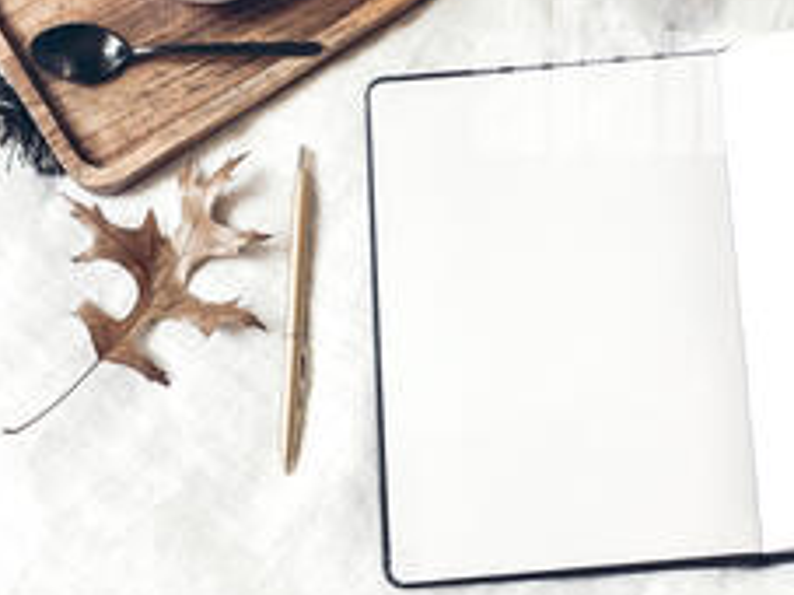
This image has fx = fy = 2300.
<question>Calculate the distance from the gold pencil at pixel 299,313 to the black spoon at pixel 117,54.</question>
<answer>~13.3cm</answer>
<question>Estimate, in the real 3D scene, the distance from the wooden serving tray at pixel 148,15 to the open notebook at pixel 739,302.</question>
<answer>~27.6cm</answer>
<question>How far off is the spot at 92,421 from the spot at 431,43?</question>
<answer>~20.9cm</answer>
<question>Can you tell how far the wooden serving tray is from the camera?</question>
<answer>~96.5cm</answer>
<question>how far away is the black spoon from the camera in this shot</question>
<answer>~95.6cm</answer>
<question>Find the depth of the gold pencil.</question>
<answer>~94.4cm</answer>
